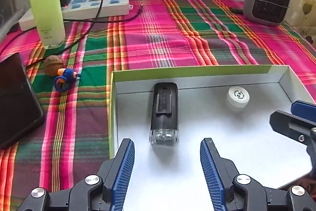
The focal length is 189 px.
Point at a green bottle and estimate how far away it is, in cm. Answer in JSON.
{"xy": [46, 6], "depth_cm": 21.6}
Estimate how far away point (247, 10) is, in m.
0.38
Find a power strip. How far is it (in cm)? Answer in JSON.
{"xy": [97, 5], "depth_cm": 32.8}
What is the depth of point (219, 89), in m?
0.23
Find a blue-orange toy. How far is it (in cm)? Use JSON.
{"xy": [66, 77], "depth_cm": 20.6}
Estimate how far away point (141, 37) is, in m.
0.29
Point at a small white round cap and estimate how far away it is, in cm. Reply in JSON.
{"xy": [238, 98], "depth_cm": 20.1}
